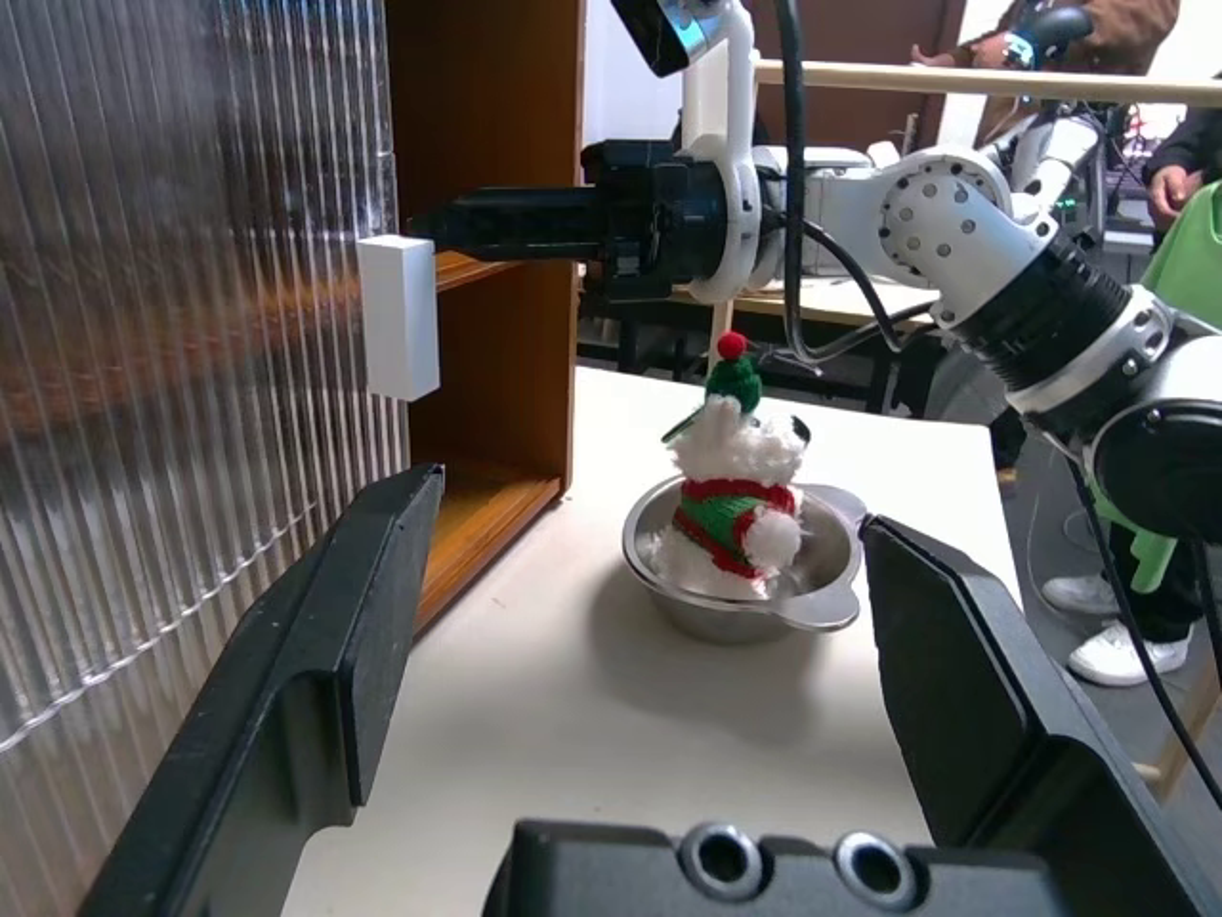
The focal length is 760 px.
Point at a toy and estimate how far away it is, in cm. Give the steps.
Pixel: (732, 533)
Edge pixels: (715, 597), (752, 367)
Apparent span = sqrt((752 - 715)^2 + (597 - 367)^2) = 233 px
Physical span ≈ 11.1 cm
Distance = focal length * physical span / apparent span = 760 * 11.1 / 233 = 36.2 cm
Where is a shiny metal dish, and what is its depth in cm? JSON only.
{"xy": [812, 600], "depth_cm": 34.4}
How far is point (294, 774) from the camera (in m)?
0.068
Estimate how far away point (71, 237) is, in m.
0.163
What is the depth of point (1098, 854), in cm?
6.5
